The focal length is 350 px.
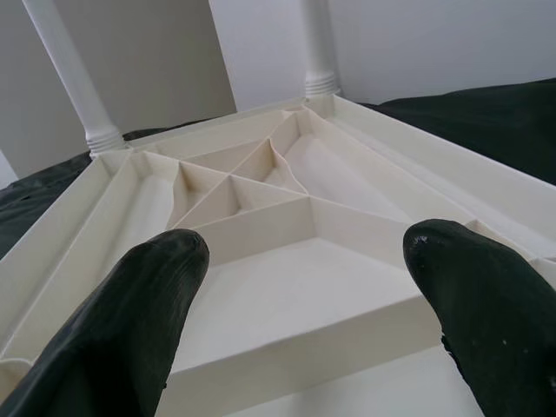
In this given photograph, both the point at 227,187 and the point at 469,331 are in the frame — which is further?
the point at 227,187

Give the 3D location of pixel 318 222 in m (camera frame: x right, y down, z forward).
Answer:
(0.025, 0.011, 0.211)

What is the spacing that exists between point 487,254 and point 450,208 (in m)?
0.096

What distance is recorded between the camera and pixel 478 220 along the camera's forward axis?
14.0 centimetres

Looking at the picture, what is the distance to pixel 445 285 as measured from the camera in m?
0.080

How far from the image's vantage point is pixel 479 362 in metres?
0.071

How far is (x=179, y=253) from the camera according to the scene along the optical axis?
81 mm

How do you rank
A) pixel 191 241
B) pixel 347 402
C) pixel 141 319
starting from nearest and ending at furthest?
pixel 141 319
pixel 191 241
pixel 347 402

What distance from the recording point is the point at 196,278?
0.287 ft

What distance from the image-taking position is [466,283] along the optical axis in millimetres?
73

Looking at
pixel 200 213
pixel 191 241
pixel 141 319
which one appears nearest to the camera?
pixel 141 319

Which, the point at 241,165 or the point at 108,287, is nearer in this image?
the point at 108,287

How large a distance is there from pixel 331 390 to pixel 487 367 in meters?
0.081

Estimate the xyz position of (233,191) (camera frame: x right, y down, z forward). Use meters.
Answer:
(-0.032, -0.009, 0.253)

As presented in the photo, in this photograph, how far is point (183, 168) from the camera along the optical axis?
0.992 feet

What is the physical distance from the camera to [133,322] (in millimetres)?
63

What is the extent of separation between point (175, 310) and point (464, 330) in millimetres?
63

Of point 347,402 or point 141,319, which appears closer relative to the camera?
point 141,319

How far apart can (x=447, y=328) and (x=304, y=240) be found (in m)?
0.137

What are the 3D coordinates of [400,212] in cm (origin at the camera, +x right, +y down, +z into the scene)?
(7.6, 0.5, 21.4)

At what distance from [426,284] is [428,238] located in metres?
0.013

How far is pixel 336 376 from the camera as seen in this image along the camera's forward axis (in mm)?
137
